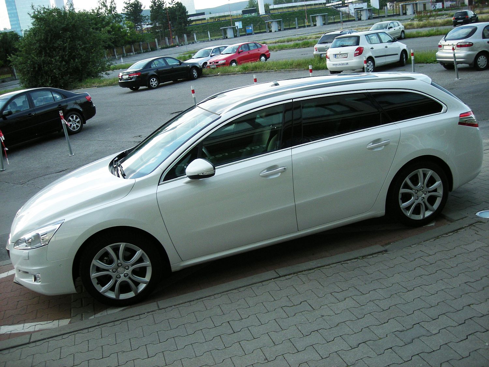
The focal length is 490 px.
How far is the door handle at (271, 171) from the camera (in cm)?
417.9
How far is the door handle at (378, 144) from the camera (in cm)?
440.5
